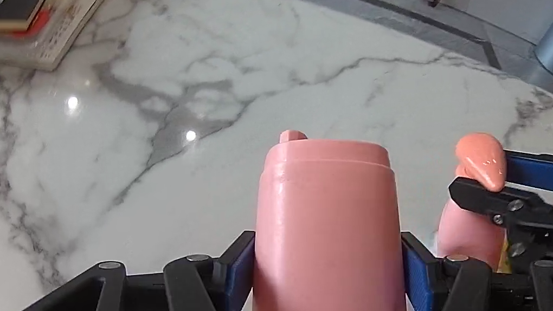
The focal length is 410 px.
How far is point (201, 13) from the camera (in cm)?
46.5
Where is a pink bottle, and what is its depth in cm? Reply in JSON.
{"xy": [328, 248], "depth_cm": 11.9}
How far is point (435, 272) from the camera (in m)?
0.105
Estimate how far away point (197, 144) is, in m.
0.343
